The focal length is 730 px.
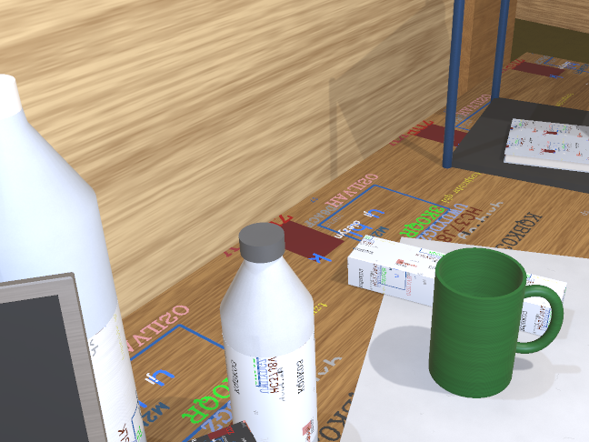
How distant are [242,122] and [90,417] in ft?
2.179

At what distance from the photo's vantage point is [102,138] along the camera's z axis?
0.853 m

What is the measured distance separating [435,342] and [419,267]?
0.389ft

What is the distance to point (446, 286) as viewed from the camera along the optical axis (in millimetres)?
572

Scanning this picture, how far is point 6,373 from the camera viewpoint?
0.407 meters

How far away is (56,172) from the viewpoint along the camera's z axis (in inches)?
16.76

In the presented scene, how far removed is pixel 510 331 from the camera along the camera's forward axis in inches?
22.85

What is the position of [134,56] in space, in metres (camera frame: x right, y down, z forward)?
(-0.183, -0.189, 0.855)

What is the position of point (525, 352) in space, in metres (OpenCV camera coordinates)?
(0.200, 0.114, 0.620)

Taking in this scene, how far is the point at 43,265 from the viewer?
16.54 inches

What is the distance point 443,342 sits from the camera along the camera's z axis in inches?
23.58

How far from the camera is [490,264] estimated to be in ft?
2.030

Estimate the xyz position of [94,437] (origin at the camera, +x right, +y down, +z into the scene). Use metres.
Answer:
(-0.115, 0.125, 0.430)

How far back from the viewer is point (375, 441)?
575mm

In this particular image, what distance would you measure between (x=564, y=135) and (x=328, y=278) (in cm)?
44.6
